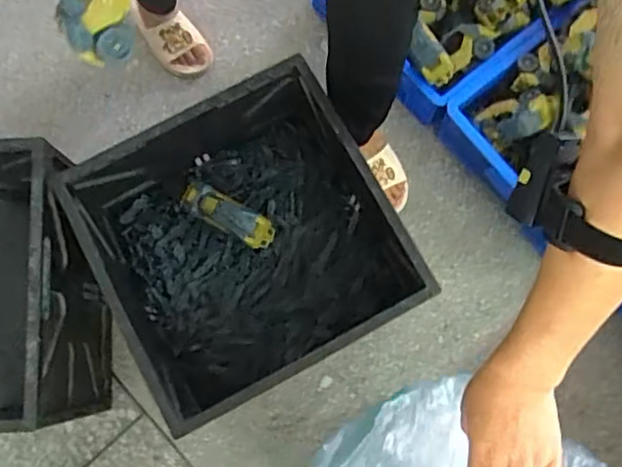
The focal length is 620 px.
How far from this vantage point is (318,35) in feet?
4.173

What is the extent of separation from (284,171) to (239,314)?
261 mm

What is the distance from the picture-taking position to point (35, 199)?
88.8 centimetres

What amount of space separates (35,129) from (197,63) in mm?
346

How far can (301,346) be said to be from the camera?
104.2cm

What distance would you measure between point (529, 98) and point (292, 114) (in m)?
0.416

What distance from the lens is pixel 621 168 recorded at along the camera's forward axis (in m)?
0.353

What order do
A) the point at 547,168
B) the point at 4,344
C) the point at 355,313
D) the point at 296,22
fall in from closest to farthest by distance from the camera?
1. the point at 547,168
2. the point at 355,313
3. the point at 4,344
4. the point at 296,22

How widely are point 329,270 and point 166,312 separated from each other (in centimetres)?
29.1

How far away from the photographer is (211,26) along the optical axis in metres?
1.288

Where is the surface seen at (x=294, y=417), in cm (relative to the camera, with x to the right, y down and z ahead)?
(-3.0, 33.9, 113.5)

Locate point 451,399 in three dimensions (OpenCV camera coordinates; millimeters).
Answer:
(148, 174, 647)

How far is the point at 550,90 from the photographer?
3.593 feet

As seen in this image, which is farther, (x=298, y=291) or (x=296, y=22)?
(x=296, y=22)

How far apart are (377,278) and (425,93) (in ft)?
1.144

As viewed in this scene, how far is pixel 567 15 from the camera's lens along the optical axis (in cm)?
112.0

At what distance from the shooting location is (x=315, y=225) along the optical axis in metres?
1.075

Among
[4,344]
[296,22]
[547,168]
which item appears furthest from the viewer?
[296,22]

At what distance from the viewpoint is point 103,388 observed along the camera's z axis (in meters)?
1.116

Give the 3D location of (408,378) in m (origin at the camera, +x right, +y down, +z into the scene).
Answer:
(0.182, 0.270, 1.146)

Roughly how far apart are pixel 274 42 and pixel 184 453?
827 millimetres

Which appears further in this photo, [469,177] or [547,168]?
[469,177]

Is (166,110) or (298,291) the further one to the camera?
(166,110)
